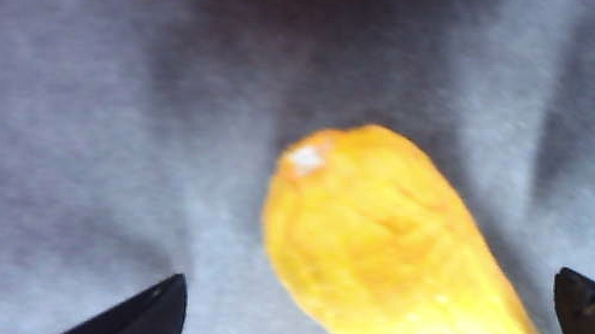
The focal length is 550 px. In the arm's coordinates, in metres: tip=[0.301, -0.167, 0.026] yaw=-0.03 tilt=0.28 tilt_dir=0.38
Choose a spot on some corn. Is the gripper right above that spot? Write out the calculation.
Corn: at (412, 297)
Spot straight below the gripper: (372, 289)
Offset right in the image ≈ 0.001 m
Offset up in the image ≈ 0.011 m
Image right, in the arm's axes = (cos(yaw), sin(yaw)) = (cos(-0.03), sin(-0.03)) = (1.000, -0.030)
Image up, in the arm's axes = (-sin(yaw), cos(yaw)) = (0.030, 1.000)
Move = offset right × image right + offset up × image up = 0.001 × (1.000, -0.030) + 0.011 × (0.030, 1.000) = (0.001, 0.011) m
New position = tip + move = (0.301, -0.167) + (0.001, 0.011) = (0.302, -0.156) m
Distance to move = √(0.001² + 0.011²) = 0.011 m
Lined up (within 0.02 m)? 0.011 < 0.02, so yes
